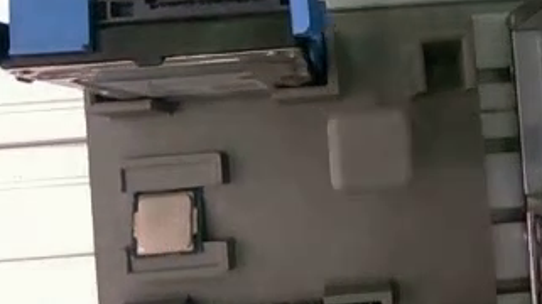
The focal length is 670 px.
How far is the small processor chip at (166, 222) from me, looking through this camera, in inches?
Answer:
14.1 in
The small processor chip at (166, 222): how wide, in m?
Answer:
0.034 m
